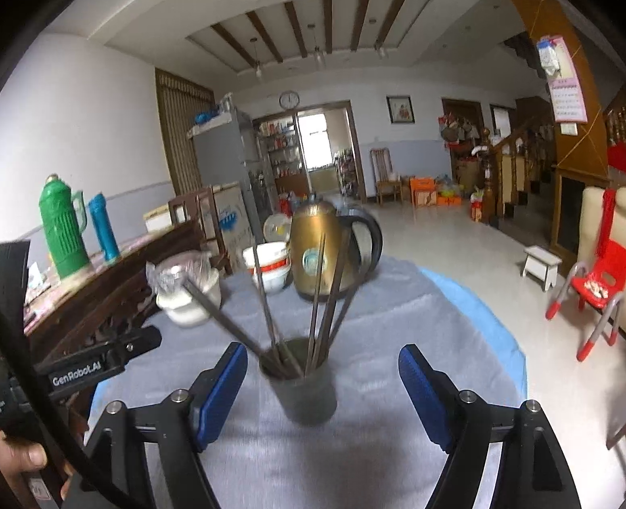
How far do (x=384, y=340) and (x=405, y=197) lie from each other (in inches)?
165.63

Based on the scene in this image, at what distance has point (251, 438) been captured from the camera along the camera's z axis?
25.6cm

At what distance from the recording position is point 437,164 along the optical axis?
13.796 feet

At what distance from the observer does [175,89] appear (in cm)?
222.2

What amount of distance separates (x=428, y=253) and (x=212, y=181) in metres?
2.560

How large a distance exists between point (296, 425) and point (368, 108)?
4.866 meters

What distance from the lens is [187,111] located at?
2.535 m

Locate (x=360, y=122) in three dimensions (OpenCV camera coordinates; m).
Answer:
(0.856, -2.480, 4.097)

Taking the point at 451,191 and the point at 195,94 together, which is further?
the point at 451,191

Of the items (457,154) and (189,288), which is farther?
(457,154)

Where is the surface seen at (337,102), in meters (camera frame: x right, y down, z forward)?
(0.428, -2.844, 3.968)

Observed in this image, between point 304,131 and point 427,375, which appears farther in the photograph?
point 304,131

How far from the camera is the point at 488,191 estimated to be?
2.463 metres

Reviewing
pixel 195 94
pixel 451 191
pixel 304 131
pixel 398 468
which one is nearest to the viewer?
pixel 398 468

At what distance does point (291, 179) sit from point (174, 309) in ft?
13.924

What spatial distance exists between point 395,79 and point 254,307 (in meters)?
4.954

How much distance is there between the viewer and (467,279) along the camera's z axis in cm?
156.6

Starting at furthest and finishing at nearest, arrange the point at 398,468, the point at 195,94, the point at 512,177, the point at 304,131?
the point at 304,131 → the point at 195,94 → the point at 512,177 → the point at 398,468

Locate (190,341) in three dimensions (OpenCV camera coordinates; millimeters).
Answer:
(-279, 191, 488)

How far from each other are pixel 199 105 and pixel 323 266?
11.890 feet

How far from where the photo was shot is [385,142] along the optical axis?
13.749 feet

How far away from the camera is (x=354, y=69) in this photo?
3653 millimetres

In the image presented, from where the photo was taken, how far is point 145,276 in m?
0.665
